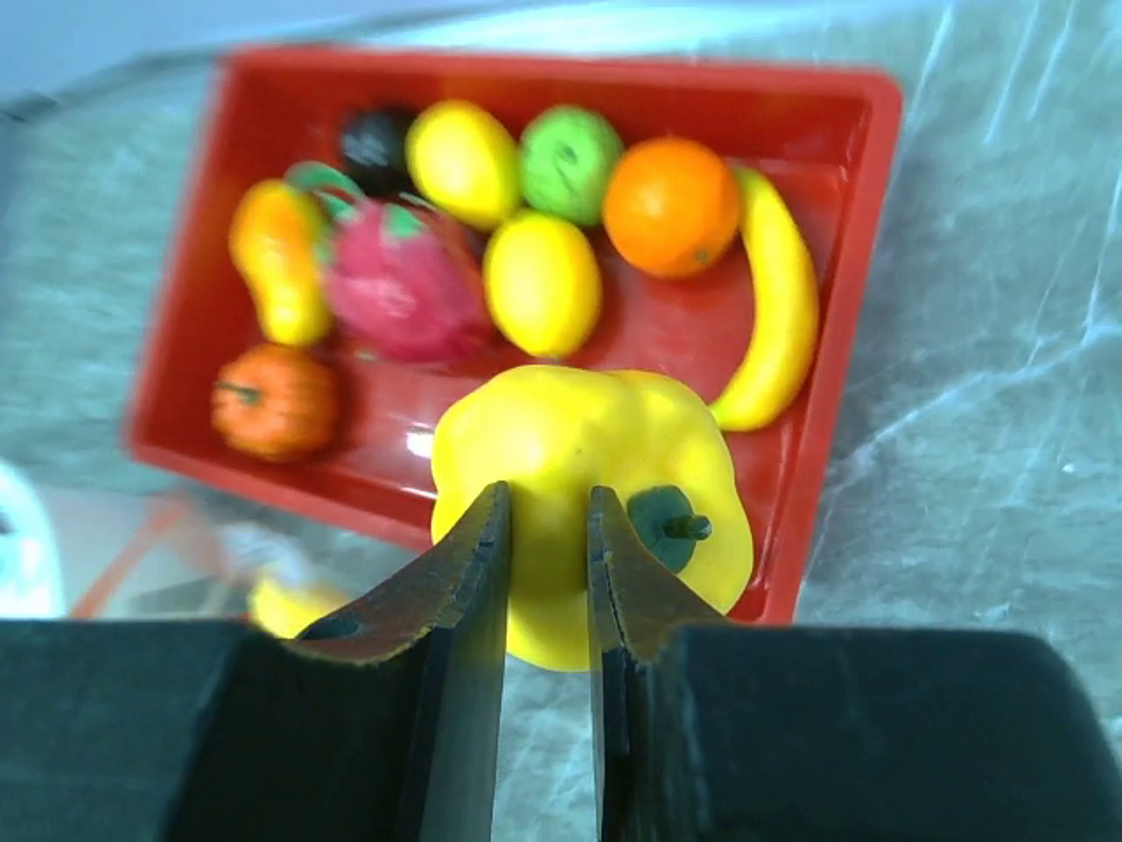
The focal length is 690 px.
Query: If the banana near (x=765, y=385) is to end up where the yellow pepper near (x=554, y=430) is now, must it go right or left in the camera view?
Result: Left
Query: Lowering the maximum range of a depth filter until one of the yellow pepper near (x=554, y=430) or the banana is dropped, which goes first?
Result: The banana
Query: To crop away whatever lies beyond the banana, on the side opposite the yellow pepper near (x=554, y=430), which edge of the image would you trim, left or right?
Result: Right
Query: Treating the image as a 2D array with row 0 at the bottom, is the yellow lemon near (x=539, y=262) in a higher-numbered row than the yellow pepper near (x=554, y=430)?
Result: Yes
